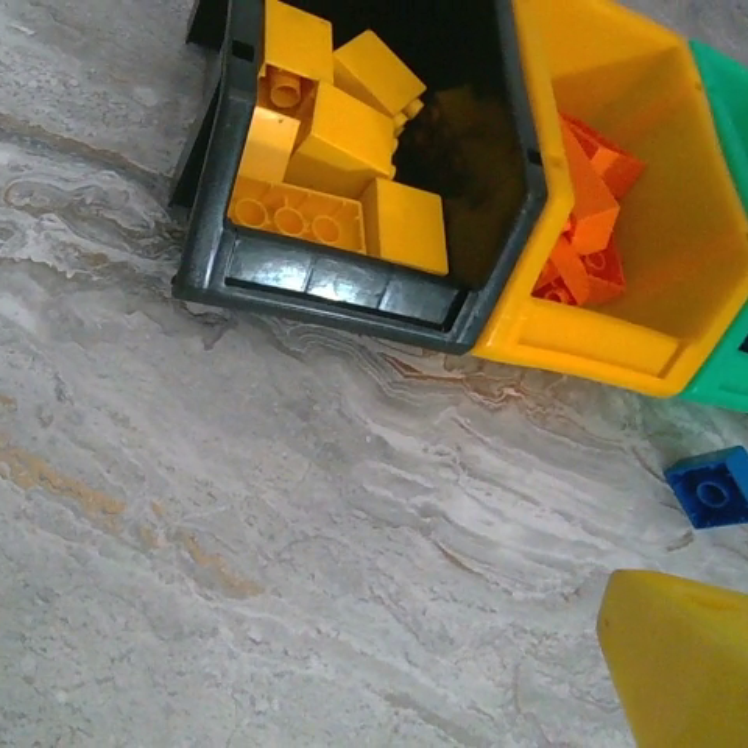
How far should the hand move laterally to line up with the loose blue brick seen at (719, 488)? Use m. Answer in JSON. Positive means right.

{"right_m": 0.204}

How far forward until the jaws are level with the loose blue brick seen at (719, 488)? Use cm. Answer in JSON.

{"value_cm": 17.1}

